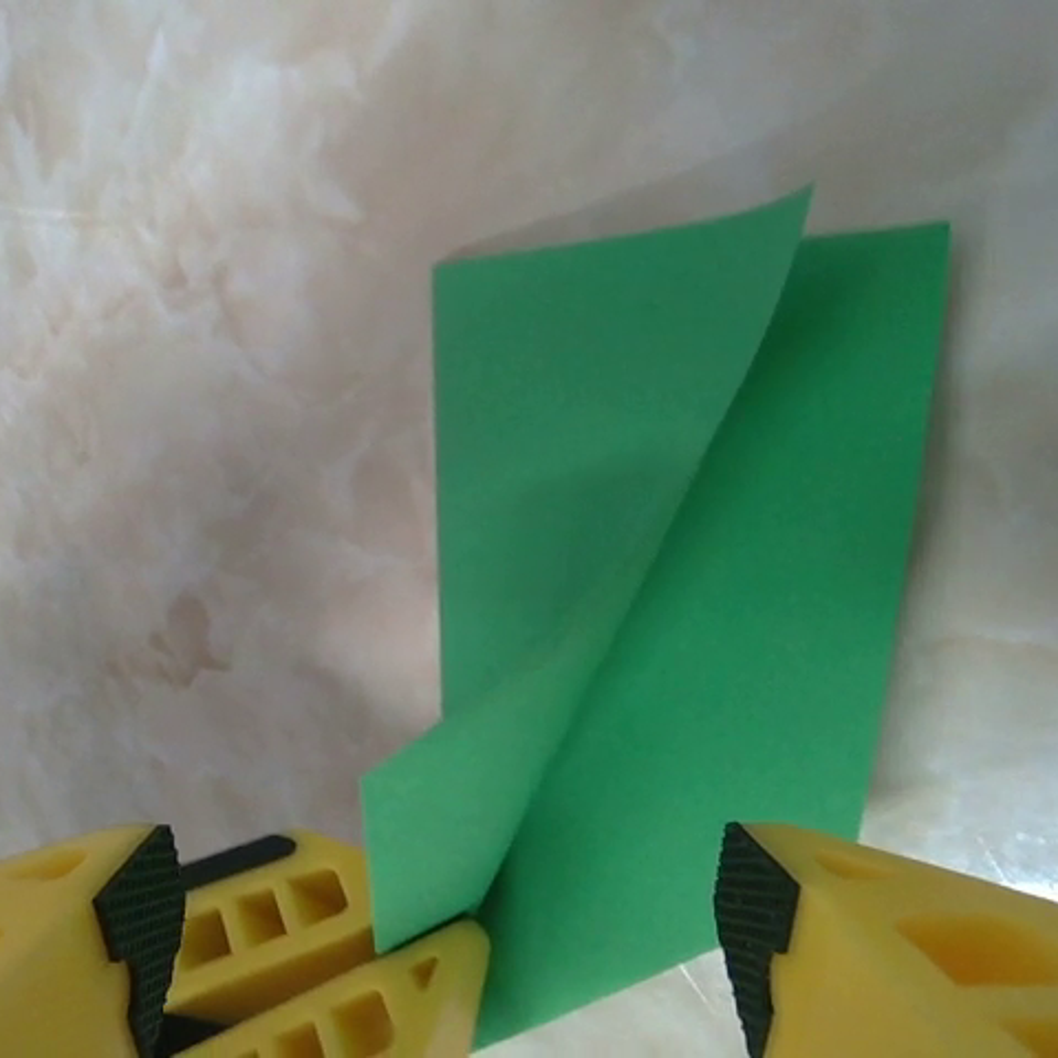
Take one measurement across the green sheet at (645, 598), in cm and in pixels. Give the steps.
Actual span ≈ 14.6 cm
Opposite edges: (589, 998), (699, 226)
Span in the image = √((699 - 589)² + (998 - 226)²) = 780 px
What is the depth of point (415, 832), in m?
0.155
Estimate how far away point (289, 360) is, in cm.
21.4
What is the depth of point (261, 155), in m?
0.207
